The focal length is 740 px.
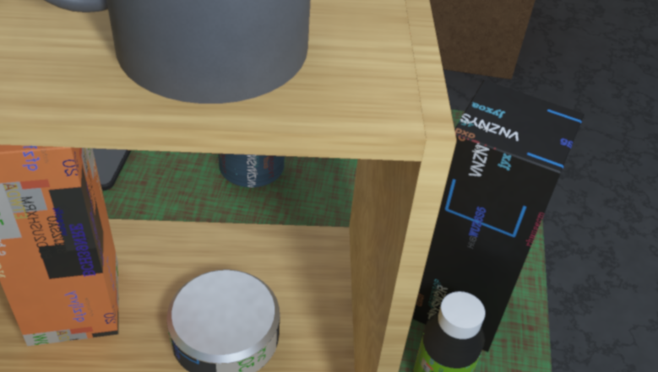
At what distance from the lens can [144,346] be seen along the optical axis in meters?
0.573

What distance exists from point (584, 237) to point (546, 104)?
140.4 centimetres

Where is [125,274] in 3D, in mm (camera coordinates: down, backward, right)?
(74, -619, -170)

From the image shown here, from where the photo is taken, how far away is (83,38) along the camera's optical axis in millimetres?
335

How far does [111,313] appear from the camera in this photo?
1.827ft

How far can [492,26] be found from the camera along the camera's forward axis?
6.962ft

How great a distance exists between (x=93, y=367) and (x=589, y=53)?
2150 mm

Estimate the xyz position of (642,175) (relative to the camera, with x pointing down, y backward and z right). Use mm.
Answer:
(-27, -1978, 842)

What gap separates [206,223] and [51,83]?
0.362 m

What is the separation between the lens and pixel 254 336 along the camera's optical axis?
54.4 centimetres

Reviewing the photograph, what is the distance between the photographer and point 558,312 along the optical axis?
1.645m

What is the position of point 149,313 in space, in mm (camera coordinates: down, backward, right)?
(102, -594, -144)

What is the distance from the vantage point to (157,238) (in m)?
0.649

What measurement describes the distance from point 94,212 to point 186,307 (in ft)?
0.341

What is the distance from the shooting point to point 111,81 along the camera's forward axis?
0.315m

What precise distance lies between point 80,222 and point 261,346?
0.519 feet

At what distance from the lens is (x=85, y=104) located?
0.303m

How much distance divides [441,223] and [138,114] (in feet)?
0.935
